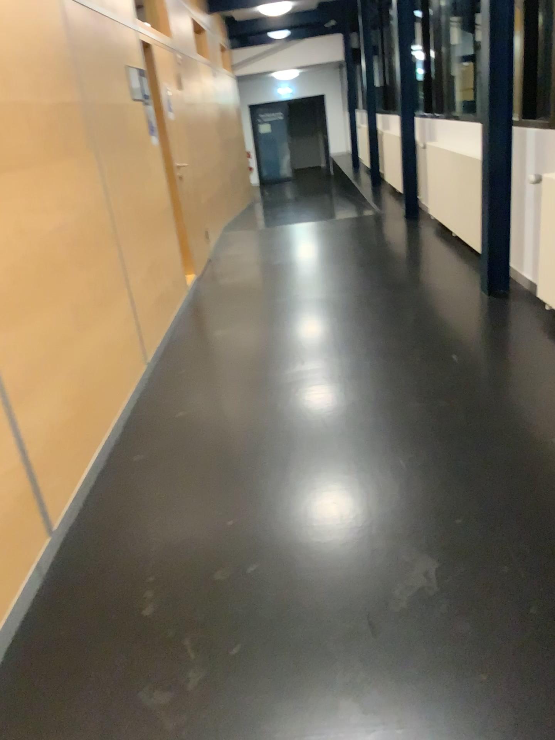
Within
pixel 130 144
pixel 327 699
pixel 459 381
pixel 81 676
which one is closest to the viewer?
pixel 327 699

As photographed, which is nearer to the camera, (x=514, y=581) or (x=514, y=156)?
(x=514, y=581)

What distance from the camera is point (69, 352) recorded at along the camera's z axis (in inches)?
104

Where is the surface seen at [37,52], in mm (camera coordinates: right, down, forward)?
(-1017, -1320, 2613)

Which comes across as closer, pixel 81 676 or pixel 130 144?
pixel 81 676

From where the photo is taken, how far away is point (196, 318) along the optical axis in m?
4.73

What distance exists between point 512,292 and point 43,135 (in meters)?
3.14

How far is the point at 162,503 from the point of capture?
8.15 feet

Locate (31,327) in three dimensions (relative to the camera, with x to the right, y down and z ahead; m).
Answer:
(-0.91, -0.13, 2.29)

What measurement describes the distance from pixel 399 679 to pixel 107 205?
277 centimetres

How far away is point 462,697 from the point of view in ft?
5.01

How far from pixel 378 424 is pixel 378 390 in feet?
1.20

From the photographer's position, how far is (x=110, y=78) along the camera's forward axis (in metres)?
3.70

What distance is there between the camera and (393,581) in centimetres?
192

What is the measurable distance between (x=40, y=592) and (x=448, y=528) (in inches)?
55.5

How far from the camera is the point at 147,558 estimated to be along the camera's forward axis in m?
2.18

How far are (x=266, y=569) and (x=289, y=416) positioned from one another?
1.09 metres

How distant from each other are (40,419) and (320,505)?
1109mm

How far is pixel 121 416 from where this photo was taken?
3.24 meters

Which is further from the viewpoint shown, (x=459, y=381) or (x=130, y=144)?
(x=130, y=144)

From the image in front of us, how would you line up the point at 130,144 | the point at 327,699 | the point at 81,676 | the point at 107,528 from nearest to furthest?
the point at 327,699
the point at 81,676
the point at 107,528
the point at 130,144

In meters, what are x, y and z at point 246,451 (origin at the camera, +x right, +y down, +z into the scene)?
(-0.14, 0.41, 2.80)

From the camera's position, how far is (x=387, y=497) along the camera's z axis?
7.64ft
